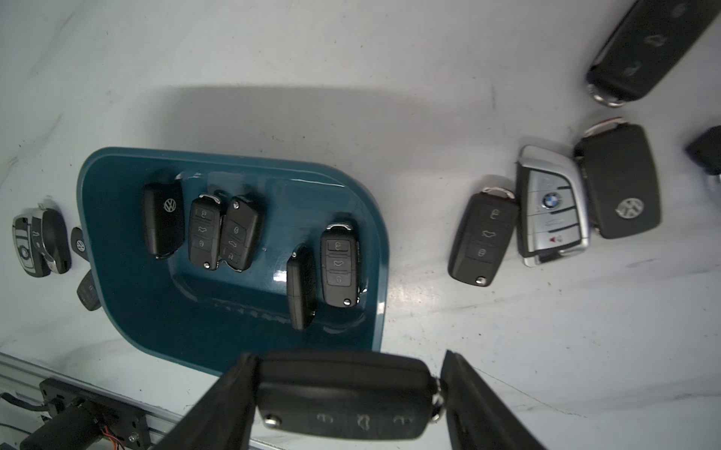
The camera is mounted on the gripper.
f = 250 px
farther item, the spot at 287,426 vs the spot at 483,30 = The spot at 483,30
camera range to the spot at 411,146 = 7.5 inches
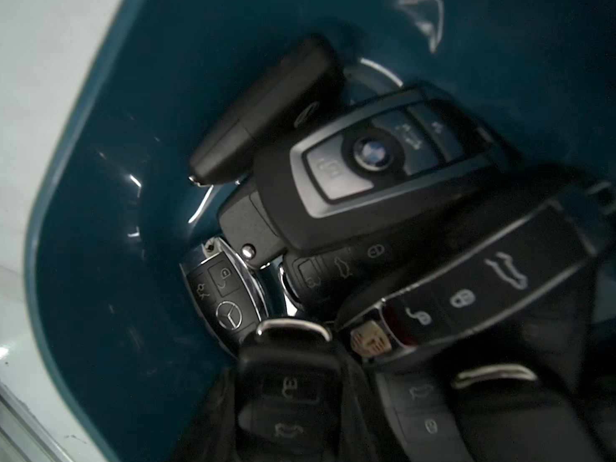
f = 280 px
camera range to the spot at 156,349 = 4.4 inches
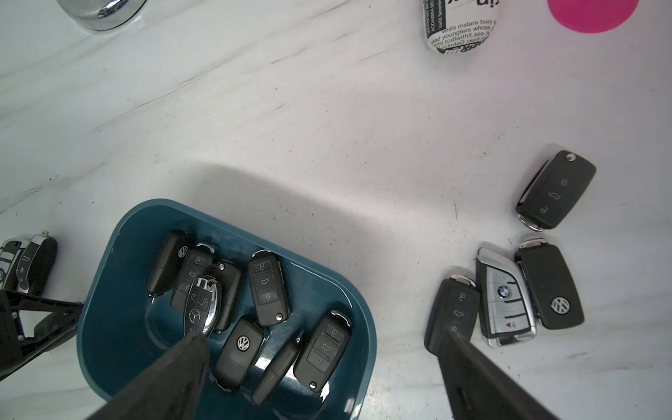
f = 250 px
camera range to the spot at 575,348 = 8.8 inches
